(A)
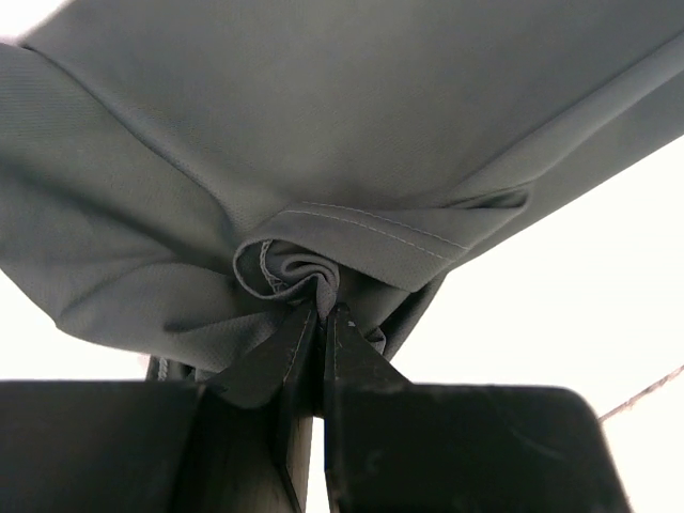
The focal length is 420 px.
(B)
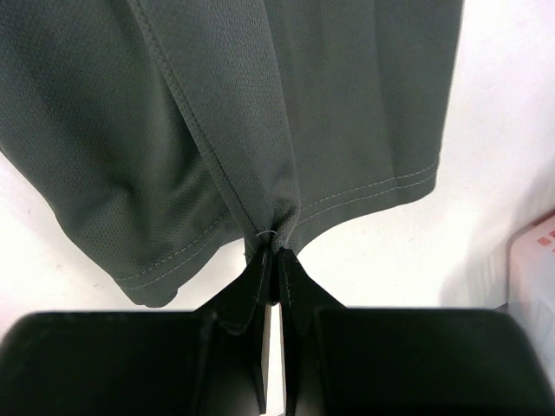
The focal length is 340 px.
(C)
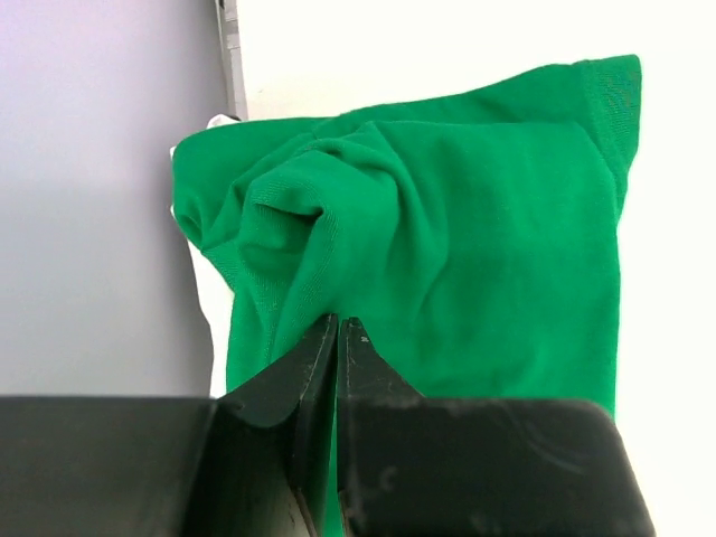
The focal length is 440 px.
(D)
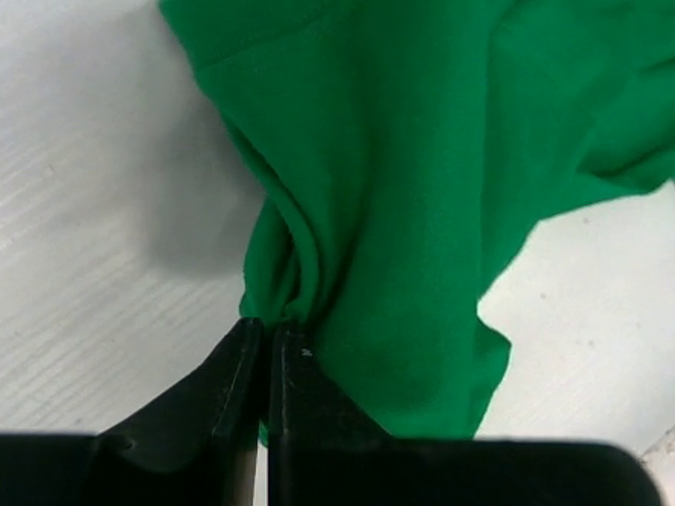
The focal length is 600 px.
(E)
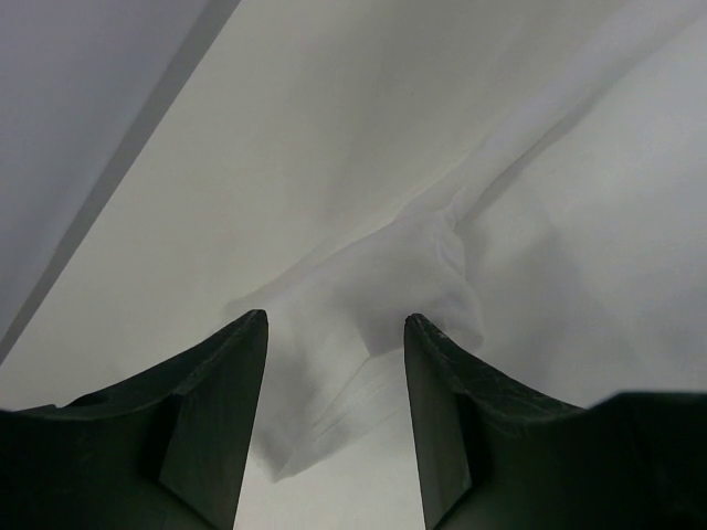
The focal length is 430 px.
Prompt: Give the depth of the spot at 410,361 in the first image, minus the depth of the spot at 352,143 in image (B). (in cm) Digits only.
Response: 7.7

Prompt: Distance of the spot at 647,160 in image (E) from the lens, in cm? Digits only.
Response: 12.7

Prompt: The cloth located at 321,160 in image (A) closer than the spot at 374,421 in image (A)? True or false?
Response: False

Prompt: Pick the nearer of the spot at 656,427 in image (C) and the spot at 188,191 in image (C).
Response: spot at 188,191 in image (C)

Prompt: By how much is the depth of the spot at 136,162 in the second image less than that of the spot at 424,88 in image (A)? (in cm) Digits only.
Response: 3.0

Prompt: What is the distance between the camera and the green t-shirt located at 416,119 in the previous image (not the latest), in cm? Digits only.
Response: 16.1

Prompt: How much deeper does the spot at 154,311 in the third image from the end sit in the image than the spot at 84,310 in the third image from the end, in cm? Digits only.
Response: 4.3

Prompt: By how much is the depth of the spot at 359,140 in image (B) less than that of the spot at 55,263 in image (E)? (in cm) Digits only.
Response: 15.8

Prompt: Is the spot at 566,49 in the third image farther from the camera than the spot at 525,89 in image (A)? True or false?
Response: True

